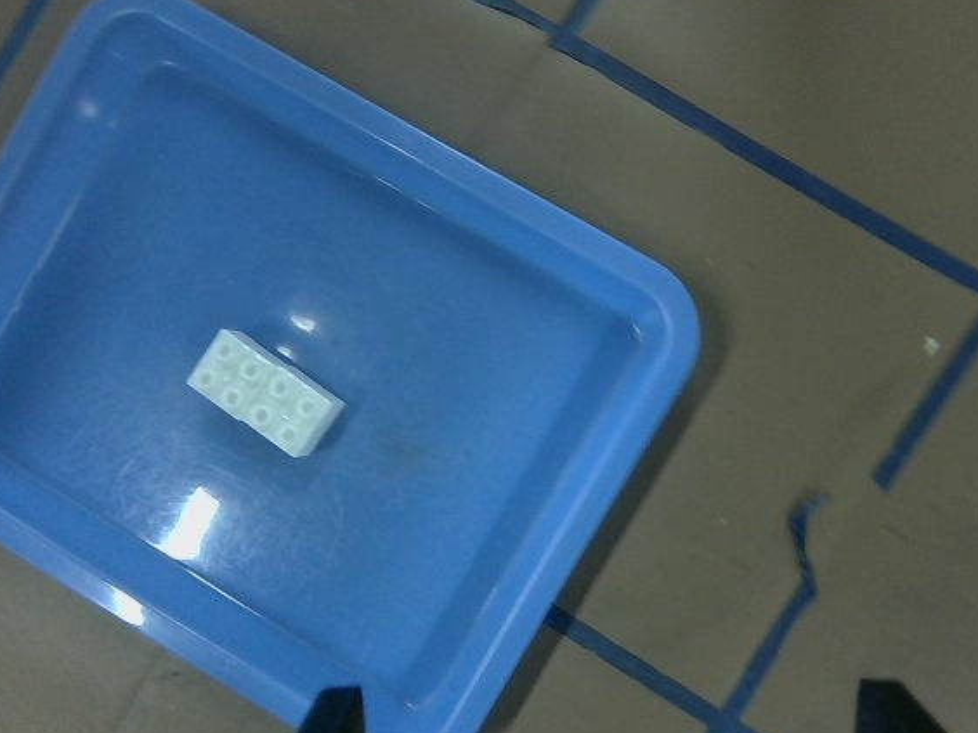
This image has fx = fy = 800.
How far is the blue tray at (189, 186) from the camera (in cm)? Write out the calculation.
Real span ≈ 26.3 cm
Edge pixels: (131, 623), (419, 132)
Apparent span = √((419 − 131)² + (623 − 132)²) = 569 px
Distance from the camera = focal length × real span / apparent span = 800 × 26.3 / 569 = 37.0 cm
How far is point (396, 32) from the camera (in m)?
0.395
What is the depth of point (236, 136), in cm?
40.1
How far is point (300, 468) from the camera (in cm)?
39.7
